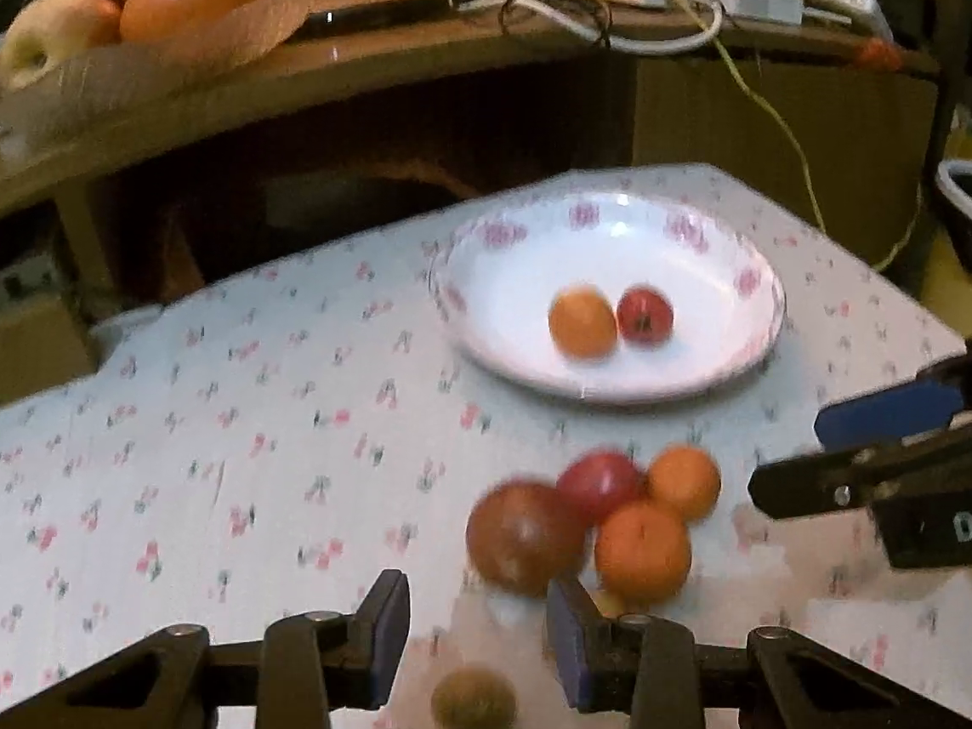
1. In relation to the cherry-print cloth at (287, 438), is the plate at (504, 265) right or left in the image?
Right
2. Does the cherry-print cloth at (287, 438) appear to the left or to the right of the small orange fruit at (684, 477) in the frame?
Left
3. Moving the red tomato at (645, 316) toward the cherry-print cloth at (287, 438): is that a move to the left or to the right in this view?
Left
4. In the image, to move the plate at (504, 265) to the small orange fruit at (684, 477), is the direction down or up?
Down
5. Hey, in this wrist-cam shot, is the cherry-print cloth at (287, 438) down or up from the red tomato at (645, 316)?
Down
